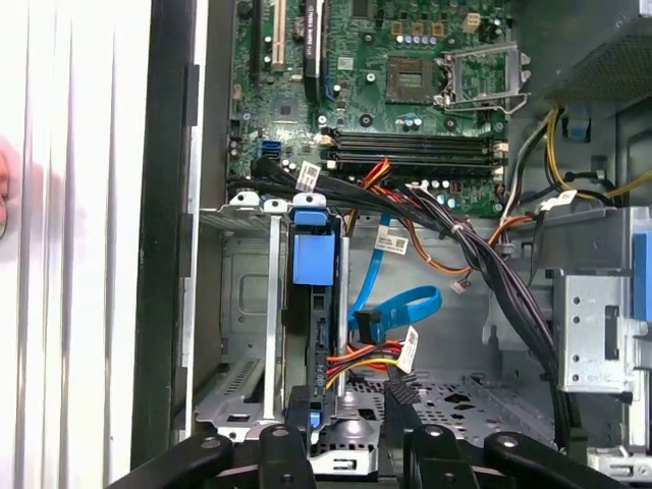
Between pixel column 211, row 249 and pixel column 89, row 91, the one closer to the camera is pixel column 211, row 249.
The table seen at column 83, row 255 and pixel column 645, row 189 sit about 493mm from each other.
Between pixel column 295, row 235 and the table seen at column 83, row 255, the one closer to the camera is pixel column 295, row 235.
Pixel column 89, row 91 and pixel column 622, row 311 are 446mm apart.
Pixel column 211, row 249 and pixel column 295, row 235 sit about 129mm from each other.
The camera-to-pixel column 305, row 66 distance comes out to 291mm.
